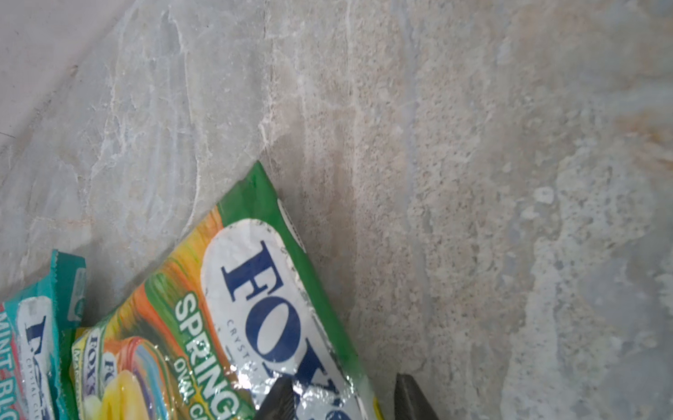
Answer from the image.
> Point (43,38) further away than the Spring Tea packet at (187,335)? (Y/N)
Y
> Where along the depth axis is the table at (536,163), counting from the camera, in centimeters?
That's 11.0 centimeters.
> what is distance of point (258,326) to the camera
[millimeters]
Around 107 millimeters.
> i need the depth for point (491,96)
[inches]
Roughly 4.7 inches from the viewpoint.
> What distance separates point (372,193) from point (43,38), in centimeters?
roughly 30.3 centimeters
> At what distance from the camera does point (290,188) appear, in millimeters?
Its depth is about 149 millimeters.
